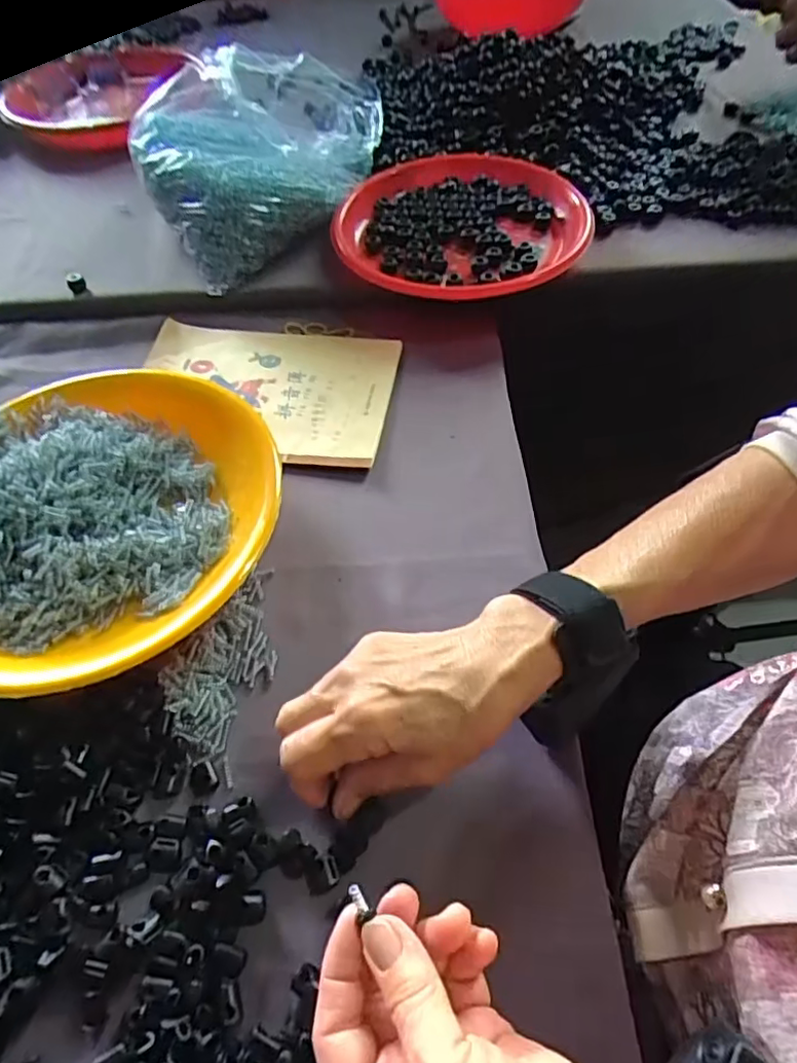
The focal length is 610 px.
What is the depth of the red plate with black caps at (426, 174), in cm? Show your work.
Edge pixels: (329, 230), (594, 230)
Actual span ≈ 24.0 cm
Span in pixels = 594 - 329 = 265 px
Distance from the camera = focal length * actual span / span in pixels = 610 * 24.0 / 265 = 55.2 cm
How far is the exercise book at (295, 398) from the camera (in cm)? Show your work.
Edge pixels: (143, 365), (393, 387)
Actual span ≈ 20.0 cm
Span in pixels = sqrt((393 - 143)^2 + (387 - 365)^2) = 251 px
Distance from the camera = focal length * actual span / span in pixels = 610 * 20.0 / 251 = 48.6 cm
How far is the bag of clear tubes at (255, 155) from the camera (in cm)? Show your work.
Edge pixels: (173, 231), (367, 83)
Actual span ≈ 23.7 cm
Span in pixels = sqrt((367 - 173)^2 + (231 - 83)^2) = 244 px
Distance from the camera = focal length * actual span / span in pixels = 610 * 23.7 / 244 = 59.2 cm
